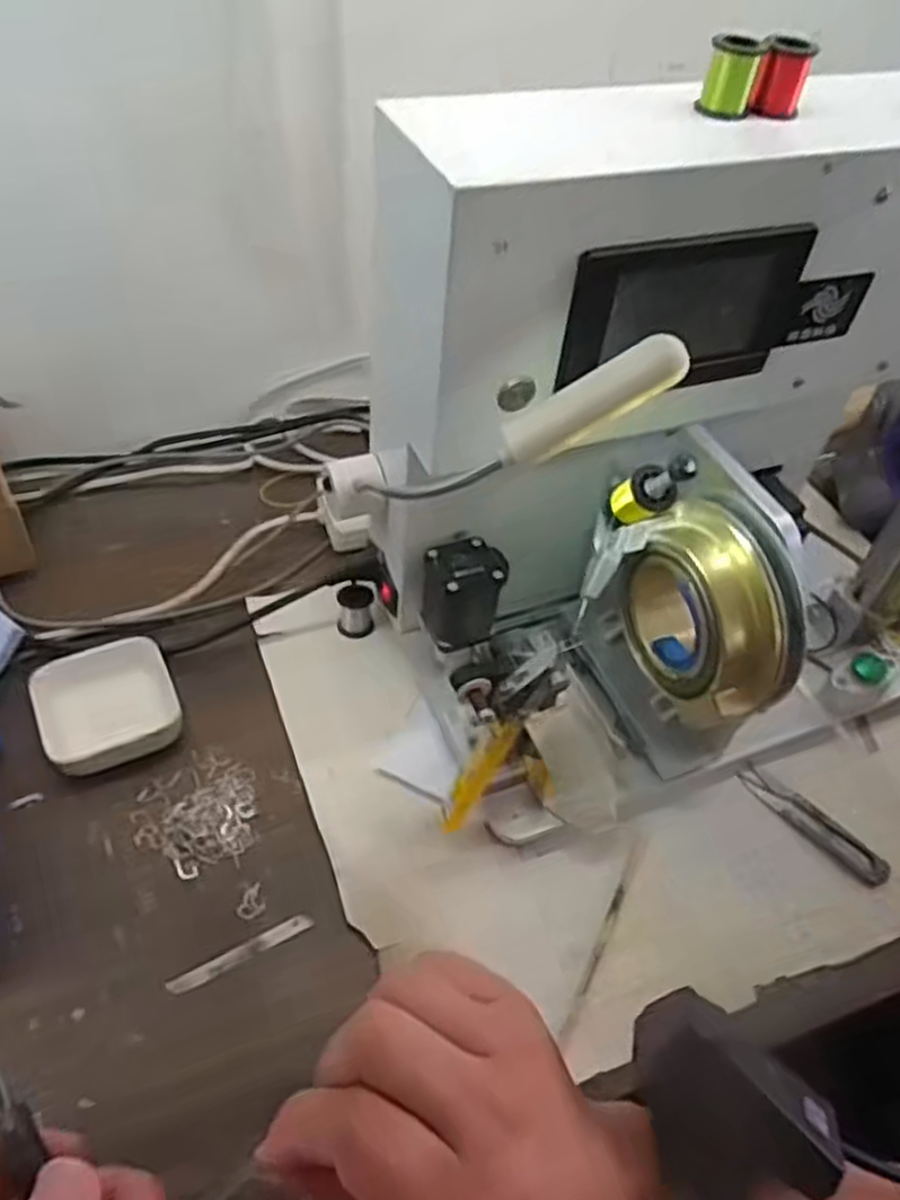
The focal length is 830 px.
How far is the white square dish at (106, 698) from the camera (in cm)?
53.9
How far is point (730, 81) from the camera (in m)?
0.400
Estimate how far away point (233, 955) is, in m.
0.461
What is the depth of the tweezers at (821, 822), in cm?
53.8
